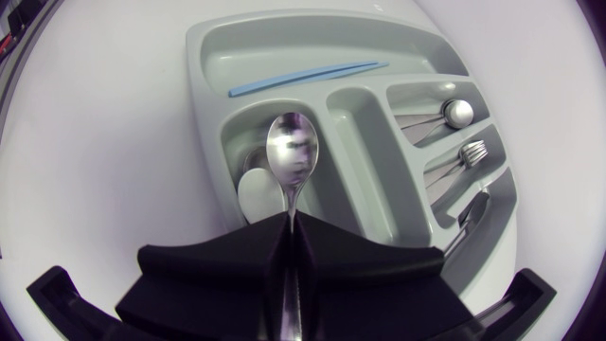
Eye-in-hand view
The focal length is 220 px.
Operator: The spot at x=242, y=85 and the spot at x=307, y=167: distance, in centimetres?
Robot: 8.8 centimetres.
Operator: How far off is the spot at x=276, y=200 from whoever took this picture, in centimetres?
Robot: 12.6 centimetres.
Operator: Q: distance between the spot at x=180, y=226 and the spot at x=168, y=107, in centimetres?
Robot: 8.8 centimetres.
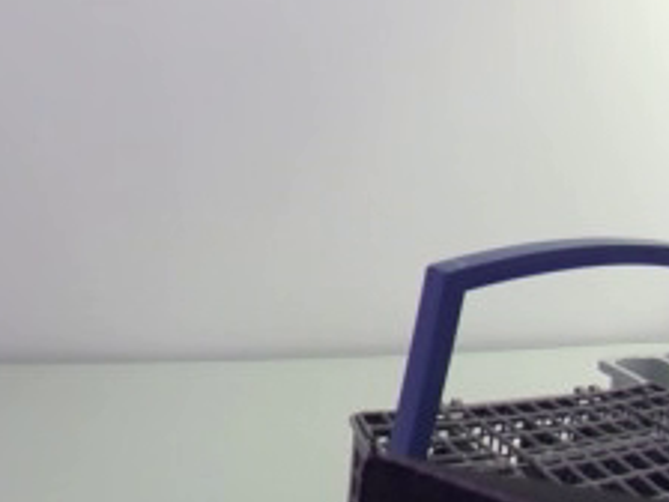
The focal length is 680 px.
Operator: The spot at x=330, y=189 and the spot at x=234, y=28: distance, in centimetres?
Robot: 21.9 centimetres.
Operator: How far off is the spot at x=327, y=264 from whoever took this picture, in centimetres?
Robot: 82.3 centimetres.
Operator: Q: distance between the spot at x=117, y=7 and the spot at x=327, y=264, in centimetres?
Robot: 38.9 centimetres.
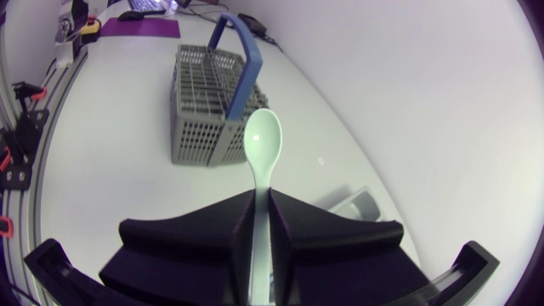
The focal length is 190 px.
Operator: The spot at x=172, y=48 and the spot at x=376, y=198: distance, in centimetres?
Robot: 81.5 centimetres.
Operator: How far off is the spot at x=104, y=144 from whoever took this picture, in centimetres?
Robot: 25.3 centimetres.
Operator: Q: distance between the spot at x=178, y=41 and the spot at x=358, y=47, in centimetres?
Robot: 68.0 centimetres.
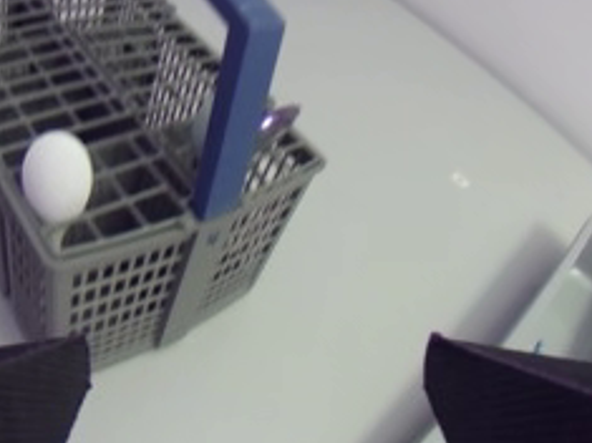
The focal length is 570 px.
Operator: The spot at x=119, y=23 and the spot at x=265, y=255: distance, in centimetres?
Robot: 16.0 centimetres.
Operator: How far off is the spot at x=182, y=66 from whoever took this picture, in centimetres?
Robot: 30.5 centimetres.
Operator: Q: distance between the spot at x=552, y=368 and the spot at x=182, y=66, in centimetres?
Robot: 27.4 centimetres.
